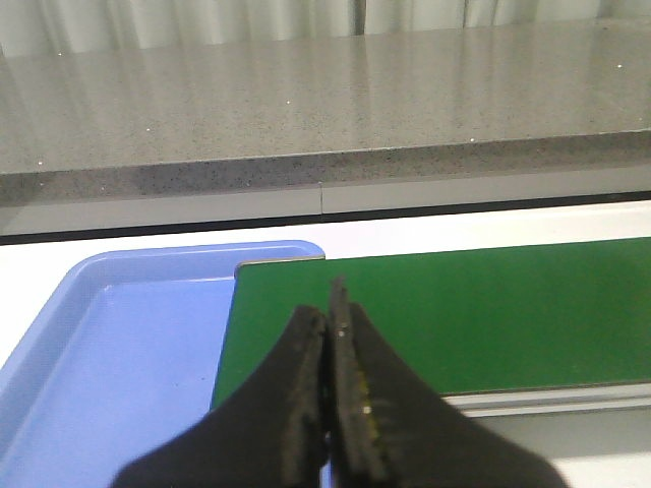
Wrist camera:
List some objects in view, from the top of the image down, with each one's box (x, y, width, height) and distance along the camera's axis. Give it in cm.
1. green board: [214, 238, 437, 168]; 36.1 cm
2. blue plastic tray: [0, 241, 323, 247]; 44.1 cm

